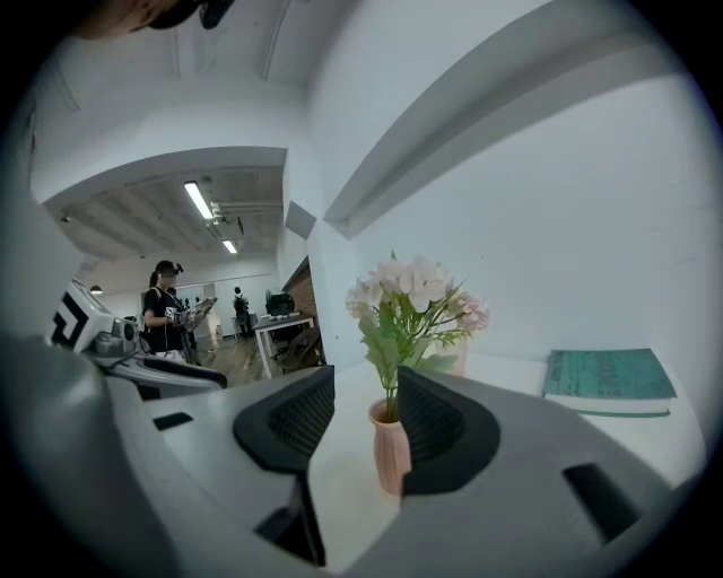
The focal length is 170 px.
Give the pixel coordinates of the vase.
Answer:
(391, 445)

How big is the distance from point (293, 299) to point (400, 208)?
11.235 ft

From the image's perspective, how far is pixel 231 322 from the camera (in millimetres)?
4463

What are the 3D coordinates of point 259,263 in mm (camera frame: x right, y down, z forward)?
(-3299, -689, 4944)

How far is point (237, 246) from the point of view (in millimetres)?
4584

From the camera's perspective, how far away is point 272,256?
5.10 meters

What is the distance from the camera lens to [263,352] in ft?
6.22

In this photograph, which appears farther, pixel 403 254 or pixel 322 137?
pixel 322 137

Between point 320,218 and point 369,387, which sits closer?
point 369,387

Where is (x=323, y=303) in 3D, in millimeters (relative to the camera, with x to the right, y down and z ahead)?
(-255, 118, 1097)

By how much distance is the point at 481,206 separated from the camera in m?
0.38

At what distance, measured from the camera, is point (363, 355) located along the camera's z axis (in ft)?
3.35

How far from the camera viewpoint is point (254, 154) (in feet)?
3.15

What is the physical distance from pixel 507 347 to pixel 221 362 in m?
4.11

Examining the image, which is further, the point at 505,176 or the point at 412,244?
the point at 412,244

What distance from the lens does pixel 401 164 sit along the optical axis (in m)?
0.59

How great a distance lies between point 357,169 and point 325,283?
0.63 metres

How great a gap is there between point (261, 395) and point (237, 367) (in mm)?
3439
